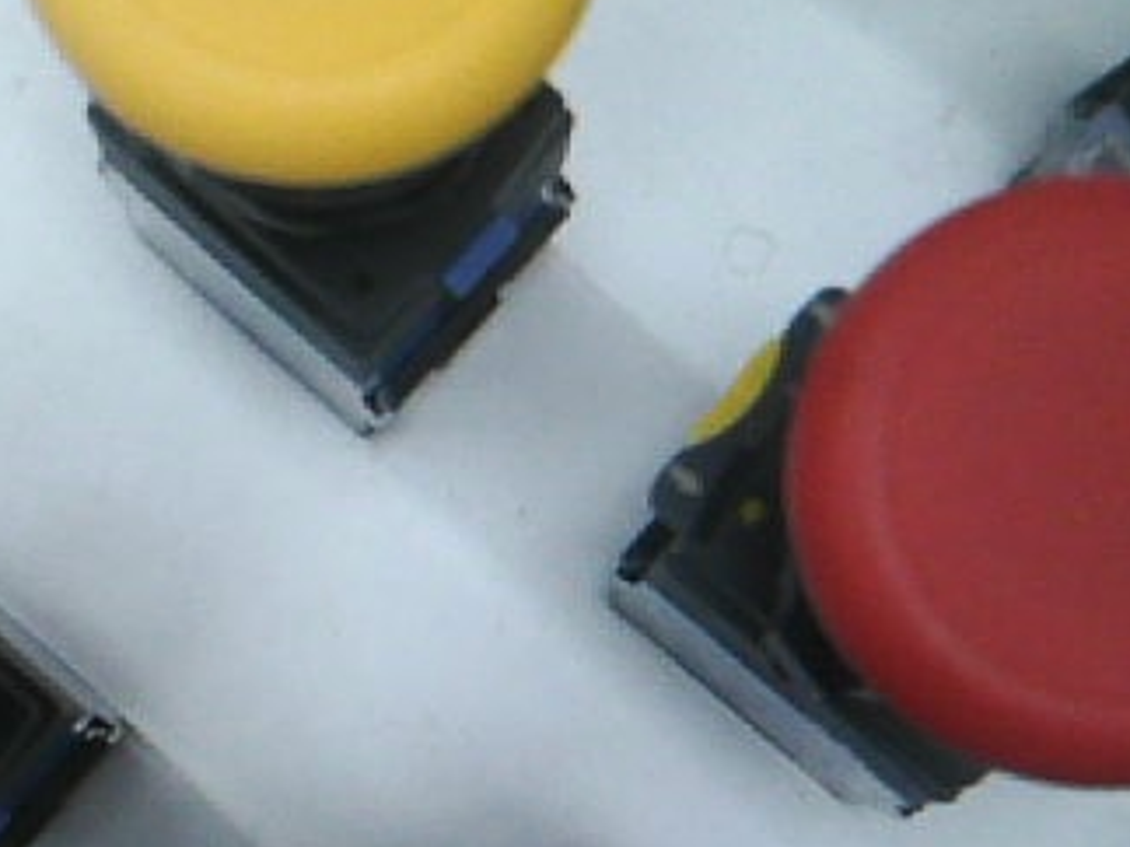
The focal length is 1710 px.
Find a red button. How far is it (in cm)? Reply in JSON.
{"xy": [1103, 432], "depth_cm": 10.5}
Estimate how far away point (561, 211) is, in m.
0.165
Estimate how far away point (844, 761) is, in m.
0.159
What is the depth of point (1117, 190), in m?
0.107
